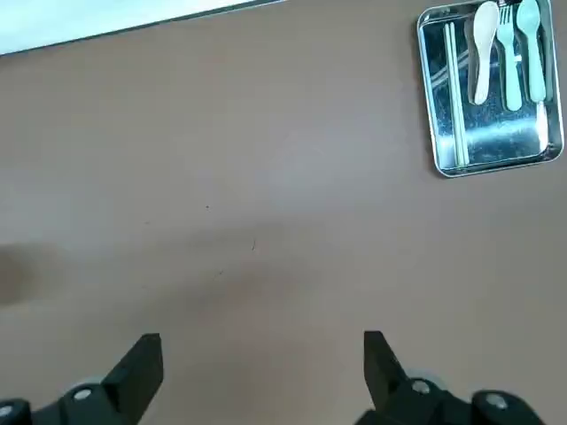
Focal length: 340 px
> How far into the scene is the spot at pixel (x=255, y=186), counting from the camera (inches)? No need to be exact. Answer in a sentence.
The depth of the spot at pixel (x=255, y=186) is 22in.
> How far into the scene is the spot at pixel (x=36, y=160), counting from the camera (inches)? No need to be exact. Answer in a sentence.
In camera coordinates, the spot at pixel (x=36, y=160) has a depth of 22in.
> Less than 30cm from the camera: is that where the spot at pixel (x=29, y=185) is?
no
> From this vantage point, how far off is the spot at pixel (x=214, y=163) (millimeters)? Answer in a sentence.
The spot at pixel (x=214, y=163) has a depth from the camera of 553mm.
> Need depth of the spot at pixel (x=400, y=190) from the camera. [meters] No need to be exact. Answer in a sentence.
Measured from the camera, the spot at pixel (x=400, y=190) is 0.55m away.
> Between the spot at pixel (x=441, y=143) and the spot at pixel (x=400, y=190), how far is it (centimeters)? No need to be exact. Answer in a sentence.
The spot at pixel (x=400, y=190) and the spot at pixel (x=441, y=143) sit about 10cm from each other.
